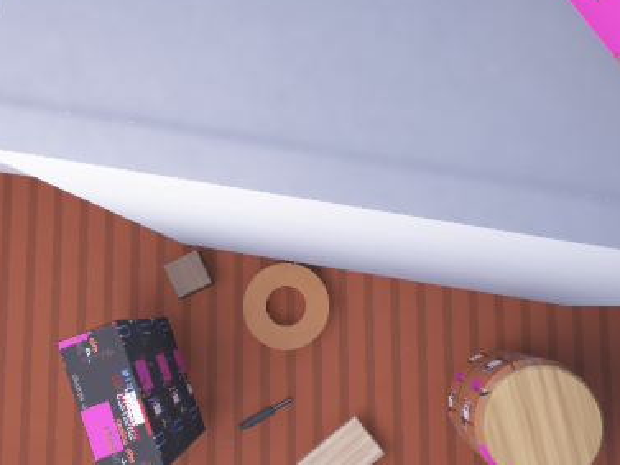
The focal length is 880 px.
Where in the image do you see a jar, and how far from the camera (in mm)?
(527,418), 568 mm

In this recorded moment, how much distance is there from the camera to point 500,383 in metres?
0.57

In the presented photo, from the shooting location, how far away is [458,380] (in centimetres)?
69.1

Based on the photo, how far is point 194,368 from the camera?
28.50 inches

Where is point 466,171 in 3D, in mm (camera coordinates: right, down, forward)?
(51, -20, 284)

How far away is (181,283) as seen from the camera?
701 millimetres

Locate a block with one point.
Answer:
[189,275]

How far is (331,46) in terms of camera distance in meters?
0.29

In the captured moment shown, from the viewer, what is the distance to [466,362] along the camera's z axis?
0.71 meters

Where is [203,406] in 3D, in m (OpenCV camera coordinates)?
(-0.085, 0.139, 0.721)

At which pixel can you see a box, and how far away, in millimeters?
(132, 398), 546 millimeters

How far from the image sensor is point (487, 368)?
2.050 ft

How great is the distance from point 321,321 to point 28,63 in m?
0.45

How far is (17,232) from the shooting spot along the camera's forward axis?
0.74 meters
